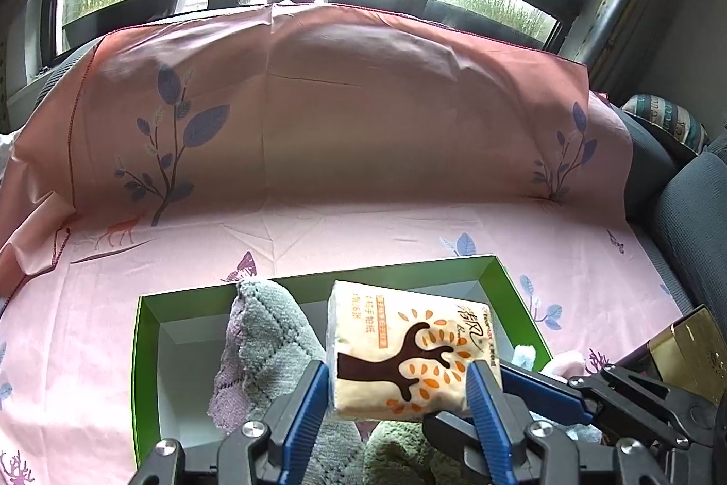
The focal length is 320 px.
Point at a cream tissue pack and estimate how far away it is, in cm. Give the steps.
Position in the image: (412, 359)
Opposite edges: (412, 421), (415, 293)
Size in the image = √((415 - 412)² + (421 - 293)²) = 128 px
Actual size ≈ 5.1 cm
Distance = focal length · actual size / size in the image = 320 · 5.1 / 128 = 12.8 cm
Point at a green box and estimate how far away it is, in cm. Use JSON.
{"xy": [144, 364], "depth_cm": 14.1}
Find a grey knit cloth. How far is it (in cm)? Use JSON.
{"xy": [268, 344], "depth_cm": 15.2}
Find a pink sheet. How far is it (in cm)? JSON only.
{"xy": [350, 230], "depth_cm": 33.3}
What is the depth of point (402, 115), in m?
0.355
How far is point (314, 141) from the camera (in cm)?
33.7
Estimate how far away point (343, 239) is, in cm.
32.0
